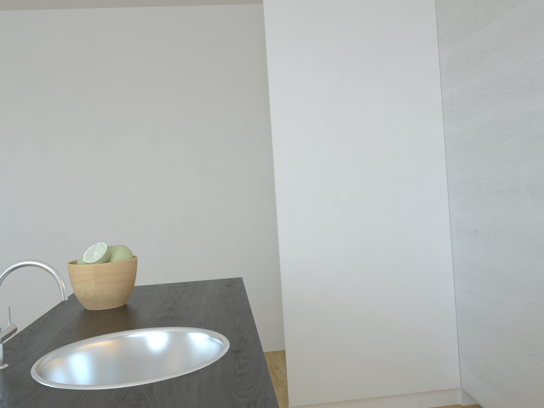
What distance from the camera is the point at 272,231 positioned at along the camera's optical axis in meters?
4.35

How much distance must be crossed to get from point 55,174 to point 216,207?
122 cm

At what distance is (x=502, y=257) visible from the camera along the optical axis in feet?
8.32

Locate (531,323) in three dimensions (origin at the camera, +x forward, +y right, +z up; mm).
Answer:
(2340, 1089, -499)

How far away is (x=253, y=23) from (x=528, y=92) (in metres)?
2.58

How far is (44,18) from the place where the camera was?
4.14 metres

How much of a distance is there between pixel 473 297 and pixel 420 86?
116 cm

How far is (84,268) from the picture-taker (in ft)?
5.36

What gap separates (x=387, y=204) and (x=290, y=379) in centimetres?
108

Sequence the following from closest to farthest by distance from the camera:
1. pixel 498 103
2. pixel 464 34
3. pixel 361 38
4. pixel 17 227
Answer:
pixel 498 103
pixel 464 34
pixel 361 38
pixel 17 227

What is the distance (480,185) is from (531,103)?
58cm

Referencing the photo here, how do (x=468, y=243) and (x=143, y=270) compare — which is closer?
(x=468, y=243)

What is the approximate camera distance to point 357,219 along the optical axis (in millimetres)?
3034

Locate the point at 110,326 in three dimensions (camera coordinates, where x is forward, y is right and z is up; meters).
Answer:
(1.45, -0.41, -0.31)

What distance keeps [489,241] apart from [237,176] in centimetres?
215

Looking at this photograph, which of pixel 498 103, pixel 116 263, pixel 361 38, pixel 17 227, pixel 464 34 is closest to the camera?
pixel 116 263

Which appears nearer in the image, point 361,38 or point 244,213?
point 361,38

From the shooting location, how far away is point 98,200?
13.8ft

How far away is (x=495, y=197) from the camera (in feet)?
8.40

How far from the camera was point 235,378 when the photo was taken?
998 millimetres

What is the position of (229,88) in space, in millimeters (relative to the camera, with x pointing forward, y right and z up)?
(4294, -327, 894)

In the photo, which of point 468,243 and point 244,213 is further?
point 244,213

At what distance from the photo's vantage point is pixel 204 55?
168 inches
